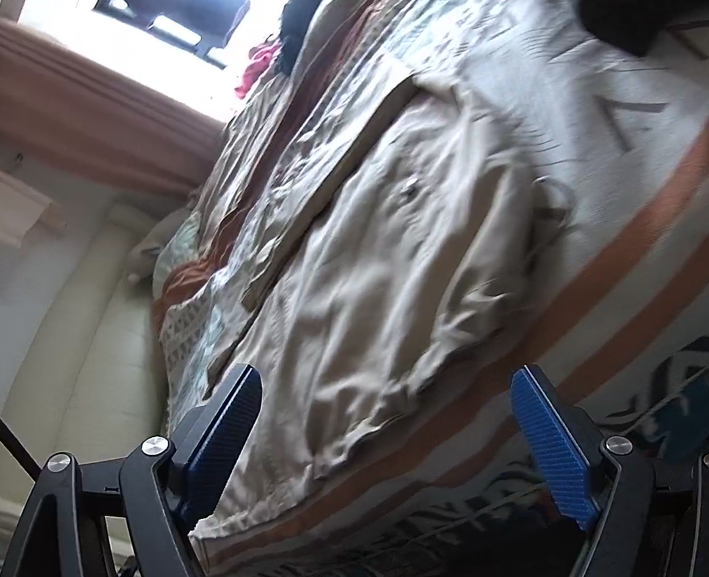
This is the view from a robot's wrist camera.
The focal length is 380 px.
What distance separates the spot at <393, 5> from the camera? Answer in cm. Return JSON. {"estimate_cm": 78.0}
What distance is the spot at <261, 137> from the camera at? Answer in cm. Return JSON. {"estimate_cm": 142.1}
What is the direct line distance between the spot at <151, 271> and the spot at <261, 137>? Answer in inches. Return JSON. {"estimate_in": 30.7}
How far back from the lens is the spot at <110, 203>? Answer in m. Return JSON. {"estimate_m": 1.953}
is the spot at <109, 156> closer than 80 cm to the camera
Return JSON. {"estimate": false}
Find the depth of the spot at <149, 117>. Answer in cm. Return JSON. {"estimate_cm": 164.8}
